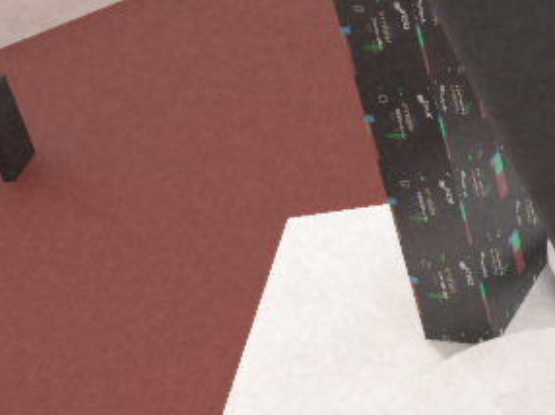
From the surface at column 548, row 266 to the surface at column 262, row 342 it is 9.1 inches.
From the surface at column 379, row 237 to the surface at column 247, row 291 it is 54.6 inches.
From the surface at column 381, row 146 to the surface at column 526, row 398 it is 7.8 inches.
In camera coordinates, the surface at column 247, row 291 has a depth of 100.6 inches.
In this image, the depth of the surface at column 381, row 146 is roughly 37.5 inches.
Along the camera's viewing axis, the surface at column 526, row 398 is 37.0 inches out.
